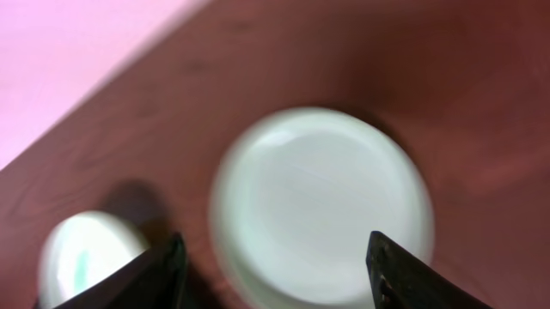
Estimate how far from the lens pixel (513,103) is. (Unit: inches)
It's 7.8 in away.
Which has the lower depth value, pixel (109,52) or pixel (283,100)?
Pixel (283,100) is closer to the camera.
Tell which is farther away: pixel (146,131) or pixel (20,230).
I'd go with pixel (20,230).
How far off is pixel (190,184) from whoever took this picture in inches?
Maybe 12.4 in.
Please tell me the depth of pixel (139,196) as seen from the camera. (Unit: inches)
It's roughly 13.6 in from the lens.
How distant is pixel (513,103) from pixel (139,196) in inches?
~15.0 in
